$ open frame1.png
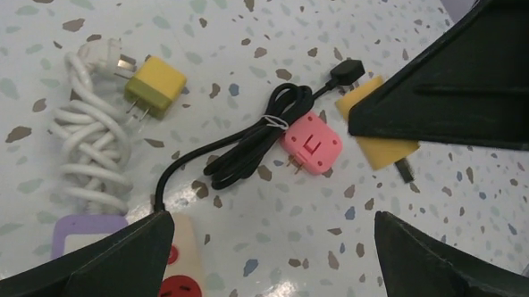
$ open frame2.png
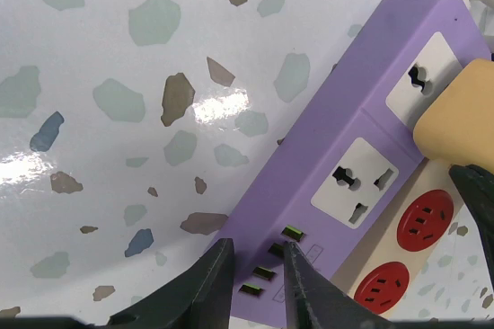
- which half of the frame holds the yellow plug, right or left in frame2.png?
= right
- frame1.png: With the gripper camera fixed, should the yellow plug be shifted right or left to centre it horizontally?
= right
